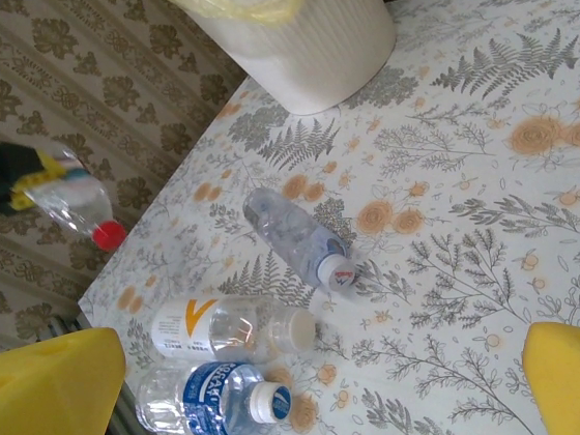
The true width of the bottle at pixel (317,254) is 5 cm.
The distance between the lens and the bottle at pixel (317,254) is 39 cm.
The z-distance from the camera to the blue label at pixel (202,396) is 34 cm.
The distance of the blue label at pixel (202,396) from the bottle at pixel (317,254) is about 16 cm.
